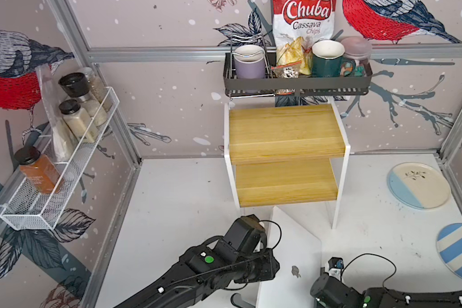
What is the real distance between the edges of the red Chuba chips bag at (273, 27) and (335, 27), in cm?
16.9
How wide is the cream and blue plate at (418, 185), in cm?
22.5
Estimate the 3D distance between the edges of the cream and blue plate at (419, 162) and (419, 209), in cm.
20.4
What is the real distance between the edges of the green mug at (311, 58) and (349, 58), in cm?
10.2
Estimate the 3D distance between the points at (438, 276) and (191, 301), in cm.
75.9
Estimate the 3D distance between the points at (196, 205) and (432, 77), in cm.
89.0
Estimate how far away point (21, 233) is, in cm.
72.7
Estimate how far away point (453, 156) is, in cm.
124.3
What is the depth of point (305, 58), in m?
0.87
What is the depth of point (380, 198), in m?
1.11
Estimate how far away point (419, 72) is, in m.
1.05
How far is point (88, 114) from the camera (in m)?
0.81
